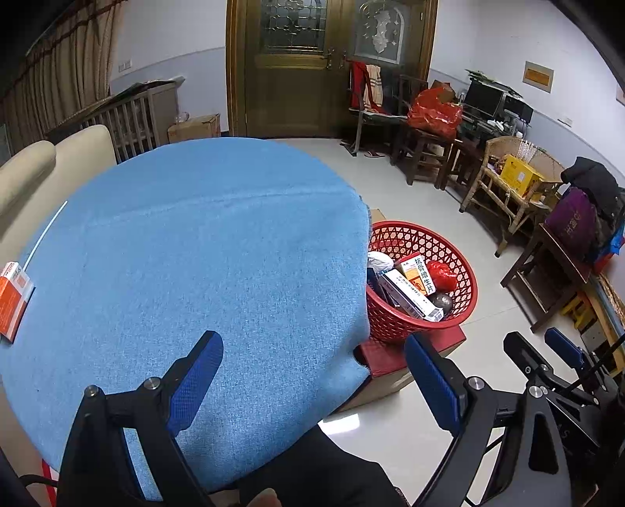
If you measured straight from the surface at column 255, row 268 to the surface at column 318, row 137 with a ruler, what would you get?
=> 105.8in
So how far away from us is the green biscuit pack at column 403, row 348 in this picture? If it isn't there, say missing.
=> missing
Give me the range from the camera to the table at column 188, row 250. If it isn't there, say missing.
=> 11.9in
is the surface at column 214, row 261 more distant from the lens than the surface at column 398, row 421
=> no
